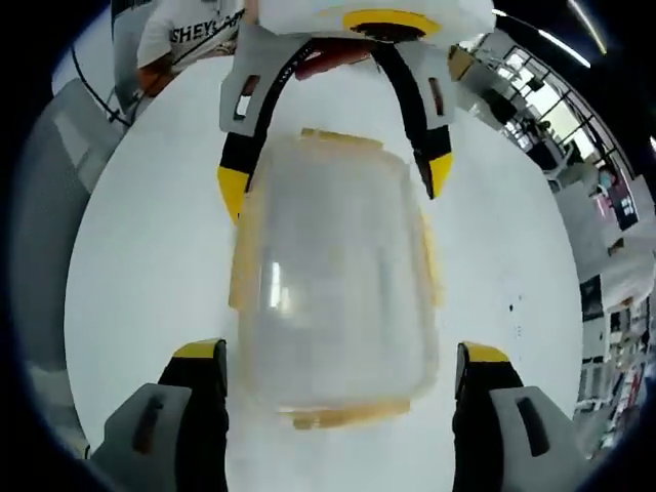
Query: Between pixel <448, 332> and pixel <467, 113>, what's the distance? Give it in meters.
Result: 0.59
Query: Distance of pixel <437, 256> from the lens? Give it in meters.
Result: 0.22
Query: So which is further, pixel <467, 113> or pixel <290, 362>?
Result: pixel <467, 113>
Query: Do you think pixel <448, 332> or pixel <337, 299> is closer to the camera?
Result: pixel <337, 299>
